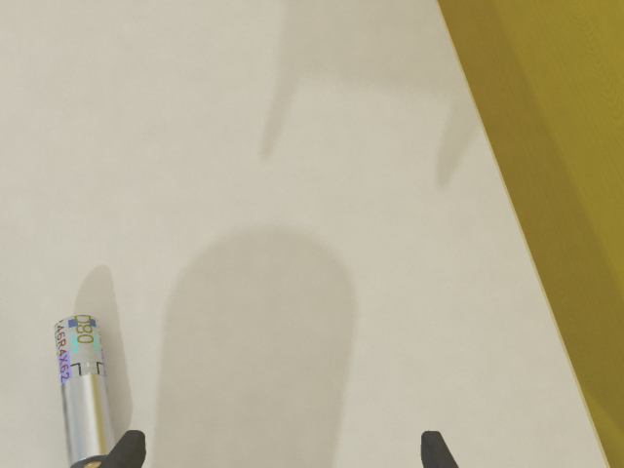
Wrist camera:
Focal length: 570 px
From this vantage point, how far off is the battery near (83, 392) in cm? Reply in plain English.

Looks like 26.0cm.

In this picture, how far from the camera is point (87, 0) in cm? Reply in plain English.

The camera is 43.2cm from point (87, 0).

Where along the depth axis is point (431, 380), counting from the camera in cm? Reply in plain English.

Roughly 25.8cm.

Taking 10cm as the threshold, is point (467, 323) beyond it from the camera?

yes

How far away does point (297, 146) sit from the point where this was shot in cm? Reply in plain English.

33.3cm or so.

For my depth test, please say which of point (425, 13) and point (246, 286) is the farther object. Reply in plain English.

Point (425, 13).

